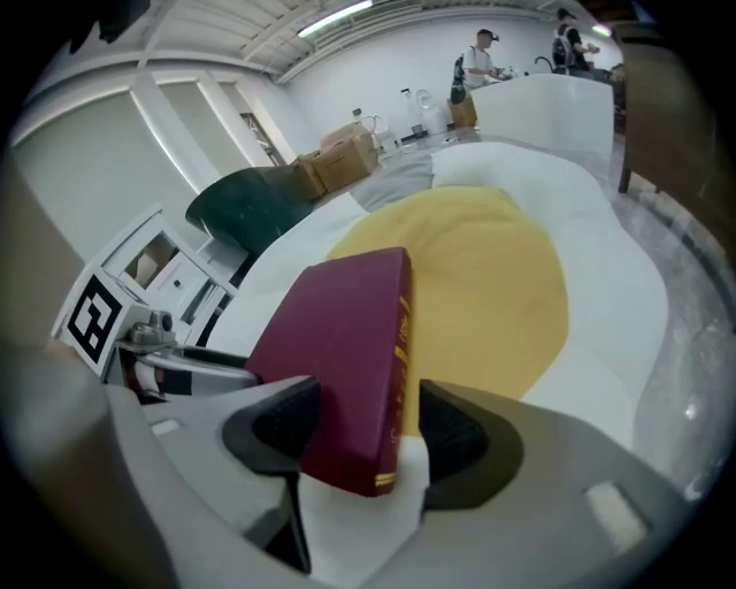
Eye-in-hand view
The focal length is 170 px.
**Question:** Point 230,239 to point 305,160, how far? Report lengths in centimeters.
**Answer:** I'd say 113.7 cm.

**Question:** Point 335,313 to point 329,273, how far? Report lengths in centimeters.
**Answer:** I'd say 4.1 cm.

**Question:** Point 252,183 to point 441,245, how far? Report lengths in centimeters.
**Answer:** I'd say 124.7 cm.

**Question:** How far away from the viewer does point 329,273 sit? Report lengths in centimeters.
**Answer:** Around 14.7 cm.

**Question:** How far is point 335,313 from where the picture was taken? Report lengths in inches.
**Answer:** 4.9 in or so.

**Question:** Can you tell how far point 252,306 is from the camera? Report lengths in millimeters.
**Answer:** Estimated at 334 mm.

